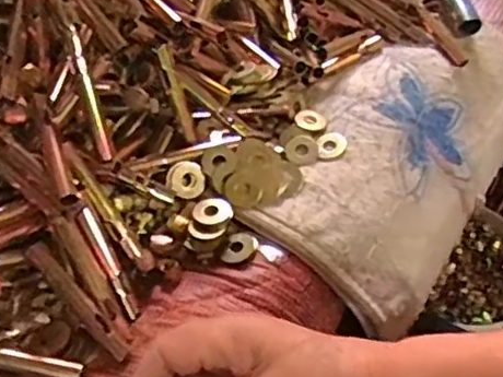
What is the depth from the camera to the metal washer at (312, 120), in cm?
52.2
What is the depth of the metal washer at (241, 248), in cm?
44.0
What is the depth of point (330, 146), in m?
0.500
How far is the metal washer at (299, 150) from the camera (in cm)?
50.2
